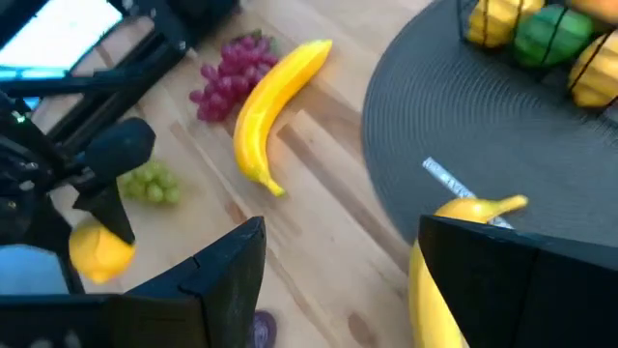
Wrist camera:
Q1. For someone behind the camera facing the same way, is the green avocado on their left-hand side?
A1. no

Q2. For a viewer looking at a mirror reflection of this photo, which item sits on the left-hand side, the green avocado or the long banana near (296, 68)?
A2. the green avocado

